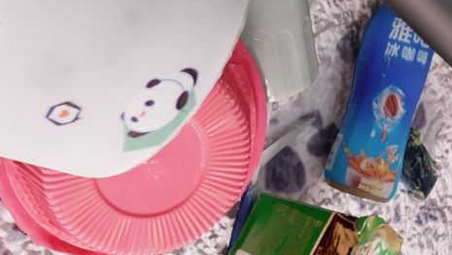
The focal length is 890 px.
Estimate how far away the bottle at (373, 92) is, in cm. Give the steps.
Endpoints: (405, 21), (354, 196)
Real span: about 15.9 cm
Apparent span = sqrt((405 - 354)^2 + (196 - 21)^2) = 182 px
Distance from the camera = focal length * real span / apparent span = 890 * 15.9 / 182 = 77.8 cm
